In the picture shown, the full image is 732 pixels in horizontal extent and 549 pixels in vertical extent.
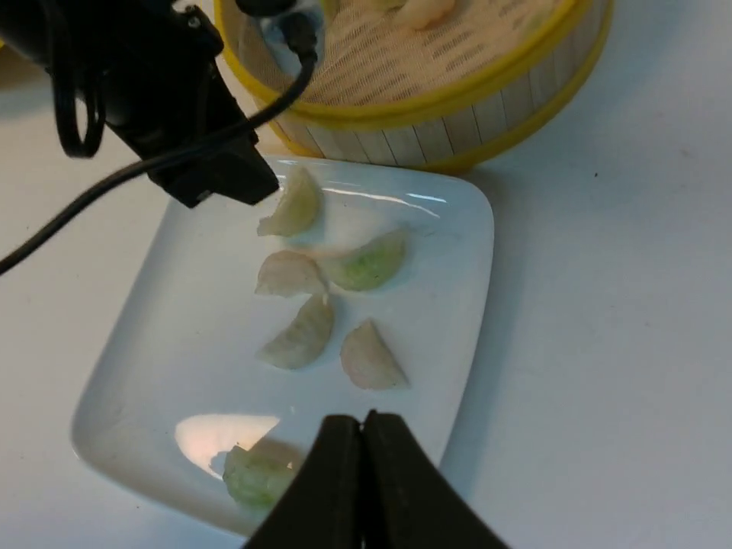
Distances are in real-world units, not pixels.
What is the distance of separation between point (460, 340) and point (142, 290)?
22.8 cm

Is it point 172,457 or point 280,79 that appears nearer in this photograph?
point 172,457

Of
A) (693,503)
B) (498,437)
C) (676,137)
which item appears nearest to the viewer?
(693,503)

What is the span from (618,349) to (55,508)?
36.0 cm

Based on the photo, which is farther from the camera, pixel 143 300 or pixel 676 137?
pixel 143 300

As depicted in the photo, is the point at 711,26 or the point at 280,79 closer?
the point at 711,26

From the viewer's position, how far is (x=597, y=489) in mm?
351

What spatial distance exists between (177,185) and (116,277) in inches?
8.39

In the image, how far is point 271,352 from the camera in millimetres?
425

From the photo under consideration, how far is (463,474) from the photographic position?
1.224 ft

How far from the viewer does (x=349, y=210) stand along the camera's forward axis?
1.498ft

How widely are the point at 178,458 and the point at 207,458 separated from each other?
0.068 feet

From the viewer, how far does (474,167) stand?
0.452 m

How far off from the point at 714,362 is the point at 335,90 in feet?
0.940

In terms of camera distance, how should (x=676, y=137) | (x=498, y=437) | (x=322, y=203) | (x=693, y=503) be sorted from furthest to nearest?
(x=322, y=203)
(x=676, y=137)
(x=498, y=437)
(x=693, y=503)

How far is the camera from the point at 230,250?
1.560 feet

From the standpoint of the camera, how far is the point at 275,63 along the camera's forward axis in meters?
0.500

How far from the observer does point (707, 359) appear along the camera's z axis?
0.361m

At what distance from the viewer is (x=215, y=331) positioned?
453mm

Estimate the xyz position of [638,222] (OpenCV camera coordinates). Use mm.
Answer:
(155, -30, 403)

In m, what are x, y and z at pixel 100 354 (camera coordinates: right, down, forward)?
(-0.179, 0.054, 0.460)

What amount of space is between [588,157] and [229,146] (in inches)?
8.79

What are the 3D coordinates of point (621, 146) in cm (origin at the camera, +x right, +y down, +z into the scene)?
(15.3, -7.7, 42.5)
